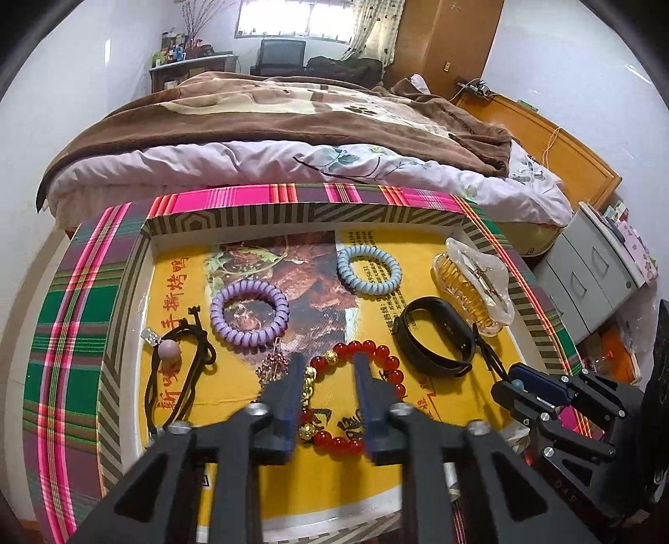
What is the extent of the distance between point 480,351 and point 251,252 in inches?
8.27

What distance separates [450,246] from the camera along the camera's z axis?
0.654ft

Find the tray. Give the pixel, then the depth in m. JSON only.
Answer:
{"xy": [301, 213], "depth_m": 0.215}

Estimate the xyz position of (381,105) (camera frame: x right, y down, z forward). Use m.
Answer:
(0.248, -0.942, 1.024)

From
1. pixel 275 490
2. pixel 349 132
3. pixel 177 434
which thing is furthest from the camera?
pixel 349 132

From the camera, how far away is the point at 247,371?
0.15 m

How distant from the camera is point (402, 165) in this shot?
52.4cm

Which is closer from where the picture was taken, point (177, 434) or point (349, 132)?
point (177, 434)

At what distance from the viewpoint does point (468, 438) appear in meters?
0.06

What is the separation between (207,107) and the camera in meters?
0.57

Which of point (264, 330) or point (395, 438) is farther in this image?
point (264, 330)

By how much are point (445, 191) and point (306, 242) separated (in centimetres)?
49.5

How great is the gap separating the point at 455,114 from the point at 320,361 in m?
1.63

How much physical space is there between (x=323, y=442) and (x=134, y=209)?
12.09 inches

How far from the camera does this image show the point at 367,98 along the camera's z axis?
1.14m

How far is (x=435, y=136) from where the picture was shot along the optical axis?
825 mm

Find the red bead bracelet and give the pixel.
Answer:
(356, 393)

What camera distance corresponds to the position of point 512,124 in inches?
43.32

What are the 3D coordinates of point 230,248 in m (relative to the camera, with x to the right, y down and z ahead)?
(-0.088, -0.038, 0.208)
